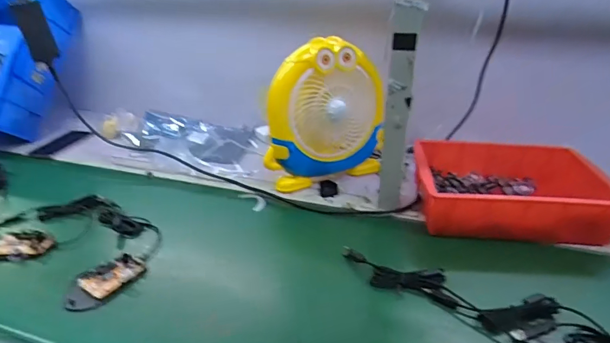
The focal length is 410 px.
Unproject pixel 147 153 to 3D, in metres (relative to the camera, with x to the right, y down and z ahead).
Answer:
(-0.360, -0.042, 0.924)

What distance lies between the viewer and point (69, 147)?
96.7 centimetres

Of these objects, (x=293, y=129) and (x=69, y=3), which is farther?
(x=69, y=3)

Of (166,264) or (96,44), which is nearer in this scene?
(166,264)

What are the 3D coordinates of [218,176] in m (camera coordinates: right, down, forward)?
(-0.178, 0.010, 0.834)

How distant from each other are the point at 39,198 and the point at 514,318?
0.791 m

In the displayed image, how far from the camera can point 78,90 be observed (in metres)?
1.113

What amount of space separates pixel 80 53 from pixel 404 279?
3.337 feet

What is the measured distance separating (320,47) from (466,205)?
358 mm

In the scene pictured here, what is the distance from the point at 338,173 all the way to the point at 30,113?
0.751 m

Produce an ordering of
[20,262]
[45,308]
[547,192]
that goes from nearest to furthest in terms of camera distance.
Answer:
1. [45,308]
2. [20,262]
3. [547,192]

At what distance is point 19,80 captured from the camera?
0.929m

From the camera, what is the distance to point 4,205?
723 mm

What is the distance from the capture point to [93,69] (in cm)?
110.3

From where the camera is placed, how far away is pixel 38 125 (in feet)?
3.250

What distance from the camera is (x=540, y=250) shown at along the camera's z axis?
66.4cm

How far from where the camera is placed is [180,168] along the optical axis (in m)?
0.852

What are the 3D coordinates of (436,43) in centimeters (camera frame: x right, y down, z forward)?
(26.1, -25.5, 81.5)

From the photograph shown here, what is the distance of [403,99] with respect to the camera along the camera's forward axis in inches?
24.76

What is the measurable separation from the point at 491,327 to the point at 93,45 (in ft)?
3.650

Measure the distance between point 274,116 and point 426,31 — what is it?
36.1 centimetres

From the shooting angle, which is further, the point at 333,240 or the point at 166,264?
the point at 333,240

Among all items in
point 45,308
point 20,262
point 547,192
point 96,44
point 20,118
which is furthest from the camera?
point 96,44
